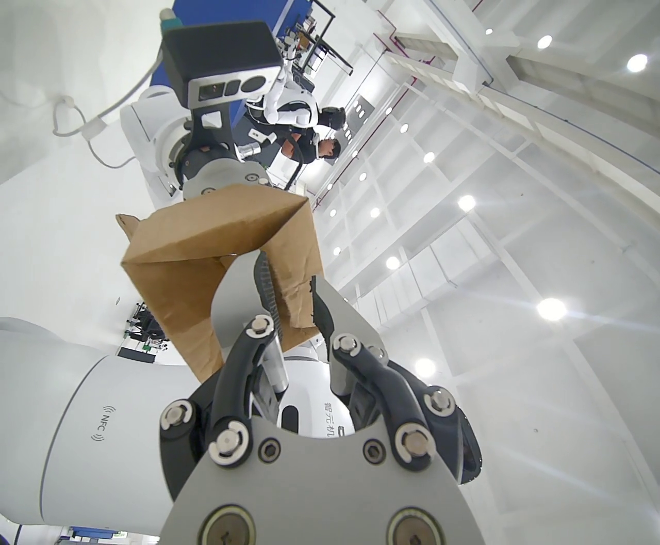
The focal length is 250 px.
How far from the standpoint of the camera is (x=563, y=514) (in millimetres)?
2283

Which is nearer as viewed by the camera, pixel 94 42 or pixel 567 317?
pixel 94 42

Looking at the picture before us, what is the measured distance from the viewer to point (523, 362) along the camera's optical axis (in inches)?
125.66

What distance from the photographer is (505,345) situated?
11.808 ft

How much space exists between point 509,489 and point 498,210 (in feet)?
13.941

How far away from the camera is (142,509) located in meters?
0.247

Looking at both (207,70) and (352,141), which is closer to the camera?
(207,70)

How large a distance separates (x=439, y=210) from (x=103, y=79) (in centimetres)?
587.4

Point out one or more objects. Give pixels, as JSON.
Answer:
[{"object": "carton", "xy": [207, 243]}]

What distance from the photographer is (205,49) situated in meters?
0.144

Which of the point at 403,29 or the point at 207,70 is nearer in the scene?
the point at 207,70

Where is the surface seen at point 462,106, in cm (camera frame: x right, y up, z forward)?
(335.3, 410.6, 560.3)

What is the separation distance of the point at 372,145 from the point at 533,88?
14.372 feet

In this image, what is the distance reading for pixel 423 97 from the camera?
6.589 metres

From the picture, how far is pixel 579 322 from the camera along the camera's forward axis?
295.4 cm

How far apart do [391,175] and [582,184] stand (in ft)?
13.826

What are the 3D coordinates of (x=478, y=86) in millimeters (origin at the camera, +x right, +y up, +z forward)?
(3245, 3978, 4811)

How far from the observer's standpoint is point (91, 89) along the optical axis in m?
0.300
